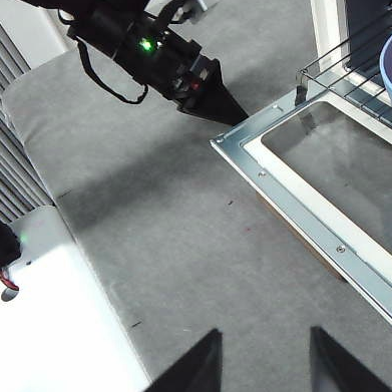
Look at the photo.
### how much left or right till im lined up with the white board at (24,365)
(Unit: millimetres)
218 mm left.

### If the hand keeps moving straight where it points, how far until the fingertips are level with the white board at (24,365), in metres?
0.240 m.

